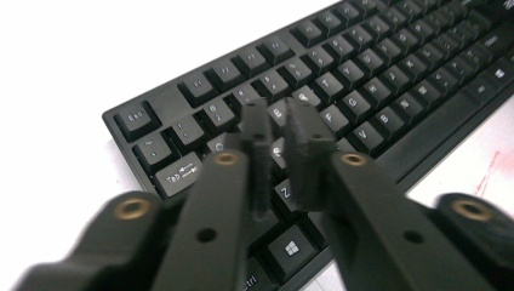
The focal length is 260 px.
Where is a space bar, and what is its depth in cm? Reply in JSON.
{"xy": [407, 153], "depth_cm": 14.6}
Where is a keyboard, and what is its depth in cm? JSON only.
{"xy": [399, 66], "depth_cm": 17.1}
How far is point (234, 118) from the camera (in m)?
0.142
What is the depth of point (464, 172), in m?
0.164
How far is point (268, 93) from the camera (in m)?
0.151
